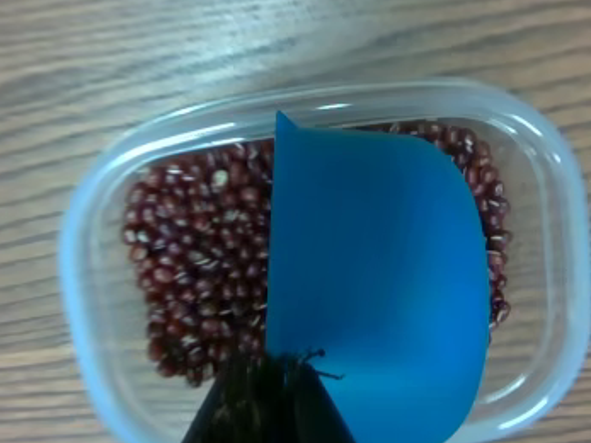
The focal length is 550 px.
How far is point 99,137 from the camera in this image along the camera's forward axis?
8.88 inches

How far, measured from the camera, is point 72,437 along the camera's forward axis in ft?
0.85

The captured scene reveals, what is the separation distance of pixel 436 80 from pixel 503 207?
0.203ft

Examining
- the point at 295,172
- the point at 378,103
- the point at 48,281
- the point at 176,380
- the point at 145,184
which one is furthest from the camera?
the point at 48,281

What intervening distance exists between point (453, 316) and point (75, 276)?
0.362ft

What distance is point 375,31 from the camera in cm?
21.9

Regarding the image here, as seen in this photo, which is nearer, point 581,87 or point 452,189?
point 452,189

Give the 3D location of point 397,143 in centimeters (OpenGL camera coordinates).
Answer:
(2.4, 1.8, -12.9)

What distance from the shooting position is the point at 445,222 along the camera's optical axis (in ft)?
0.38

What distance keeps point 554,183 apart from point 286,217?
0.10m

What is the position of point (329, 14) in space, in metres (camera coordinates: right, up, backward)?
(0.014, 0.083, -0.217)

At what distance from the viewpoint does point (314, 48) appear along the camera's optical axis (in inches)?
8.66

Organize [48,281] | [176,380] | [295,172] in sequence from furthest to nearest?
1. [48,281]
2. [176,380]
3. [295,172]

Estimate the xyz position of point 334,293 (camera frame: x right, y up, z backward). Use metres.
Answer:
(0.008, -0.014, -0.108)

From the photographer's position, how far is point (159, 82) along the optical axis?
22.1 centimetres

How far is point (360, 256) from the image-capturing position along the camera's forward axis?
11.1 centimetres

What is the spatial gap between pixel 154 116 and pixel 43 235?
0.07 meters

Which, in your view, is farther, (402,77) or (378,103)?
(402,77)

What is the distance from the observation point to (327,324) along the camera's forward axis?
0.11 meters

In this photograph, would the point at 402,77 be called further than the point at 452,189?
Yes

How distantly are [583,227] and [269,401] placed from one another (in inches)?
4.96

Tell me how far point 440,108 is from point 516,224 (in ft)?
0.23

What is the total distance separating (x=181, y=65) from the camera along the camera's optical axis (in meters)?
0.22
